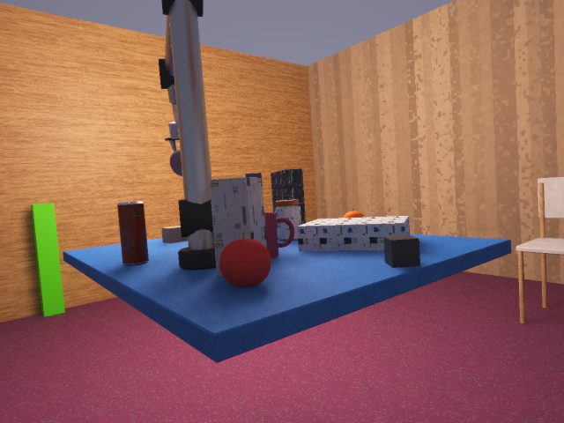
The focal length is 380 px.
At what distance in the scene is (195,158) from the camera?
718 millimetres

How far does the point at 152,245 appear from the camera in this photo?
1120mm

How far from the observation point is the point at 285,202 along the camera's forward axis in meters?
1.001

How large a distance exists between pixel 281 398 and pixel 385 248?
1227mm

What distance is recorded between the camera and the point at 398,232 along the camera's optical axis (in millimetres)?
751

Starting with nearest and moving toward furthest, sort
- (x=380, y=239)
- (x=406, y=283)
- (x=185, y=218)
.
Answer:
(x=406, y=283) < (x=185, y=218) < (x=380, y=239)

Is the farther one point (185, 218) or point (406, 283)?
point (185, 218)

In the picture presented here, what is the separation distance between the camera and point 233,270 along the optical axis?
0.517 m

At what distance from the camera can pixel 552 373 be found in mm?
1667

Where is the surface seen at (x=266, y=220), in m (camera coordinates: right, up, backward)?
(-0.031, -0.019, -0.759)

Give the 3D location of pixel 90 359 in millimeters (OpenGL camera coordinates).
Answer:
(-1094, -843, -2155)

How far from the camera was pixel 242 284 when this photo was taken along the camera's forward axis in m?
0.526

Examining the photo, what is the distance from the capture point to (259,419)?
147.2cm

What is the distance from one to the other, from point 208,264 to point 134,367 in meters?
1.628

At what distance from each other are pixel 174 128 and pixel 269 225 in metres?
0.441

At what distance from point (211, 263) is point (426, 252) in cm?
40.9

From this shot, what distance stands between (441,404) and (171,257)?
126.3cm

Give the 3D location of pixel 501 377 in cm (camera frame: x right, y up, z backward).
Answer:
(96.6, -73.0, -165.9)

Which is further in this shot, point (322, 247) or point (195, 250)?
point (322, 247)

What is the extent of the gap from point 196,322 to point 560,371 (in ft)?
6.331

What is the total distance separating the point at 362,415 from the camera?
1455 mm

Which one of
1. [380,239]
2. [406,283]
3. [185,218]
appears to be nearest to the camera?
[406,283]
